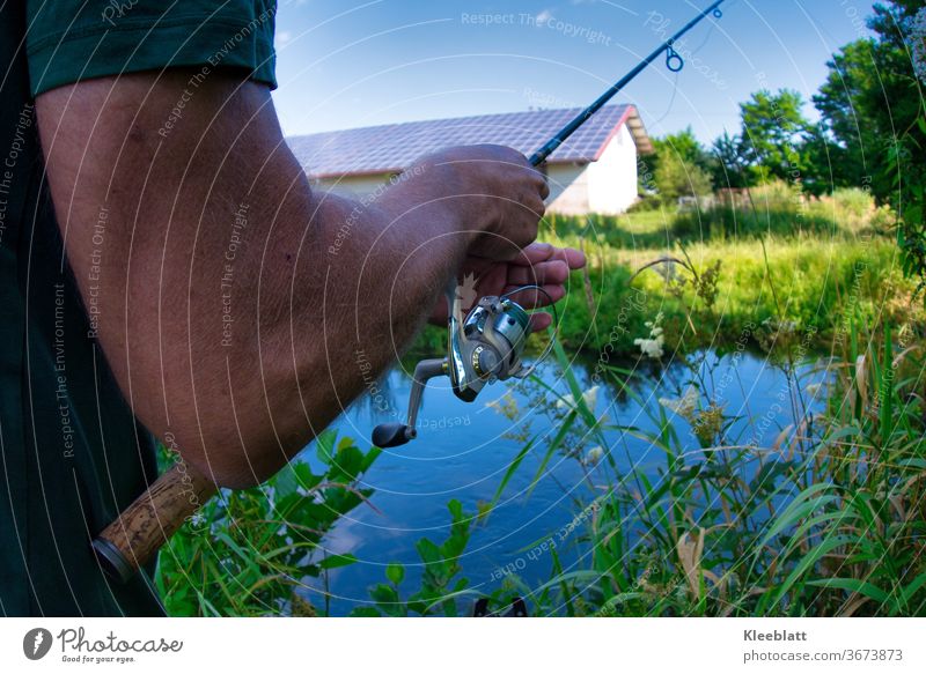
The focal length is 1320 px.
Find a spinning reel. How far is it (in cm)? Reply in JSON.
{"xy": [470, 355], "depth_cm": 79.9}
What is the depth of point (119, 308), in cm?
62.3
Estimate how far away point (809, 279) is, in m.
1.117
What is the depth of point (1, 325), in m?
0.701
